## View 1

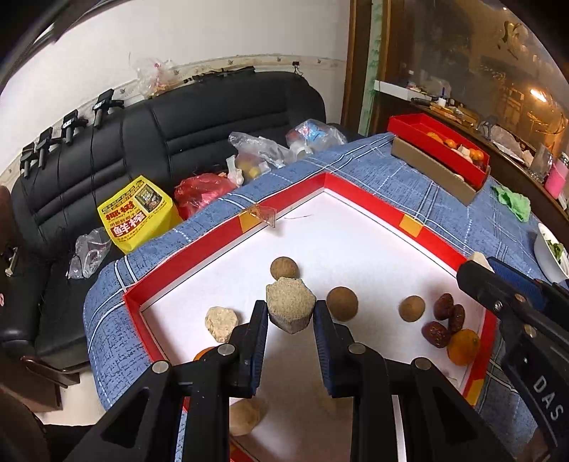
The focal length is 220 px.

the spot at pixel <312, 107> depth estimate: 40.3 inches
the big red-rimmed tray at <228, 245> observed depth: 8.0 inches
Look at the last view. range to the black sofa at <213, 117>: 32.5 inches
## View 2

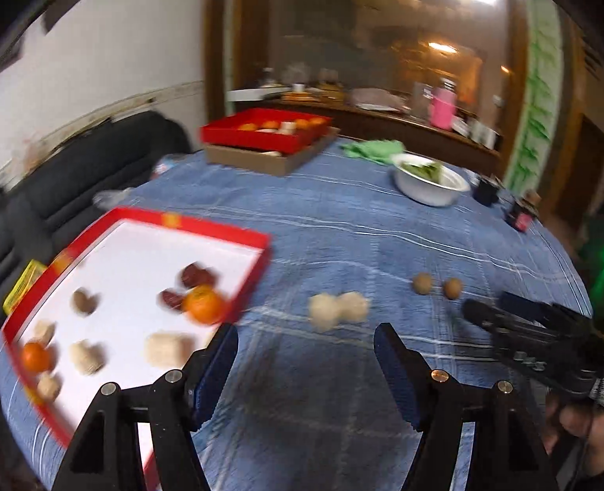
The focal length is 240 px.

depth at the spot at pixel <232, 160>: 17.8 inches
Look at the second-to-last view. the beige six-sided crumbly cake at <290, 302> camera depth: 4.3 inches
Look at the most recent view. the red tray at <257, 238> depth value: 9.6 inches
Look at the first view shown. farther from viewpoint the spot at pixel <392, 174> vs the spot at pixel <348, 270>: the spot at pixel <392, 174>
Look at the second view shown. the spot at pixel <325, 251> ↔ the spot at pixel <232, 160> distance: 12.1 inches
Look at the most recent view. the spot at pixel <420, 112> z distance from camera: 27.6 inches
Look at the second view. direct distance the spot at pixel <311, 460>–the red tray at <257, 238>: 8.0 inches
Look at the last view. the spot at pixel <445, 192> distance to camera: 13.3 inches
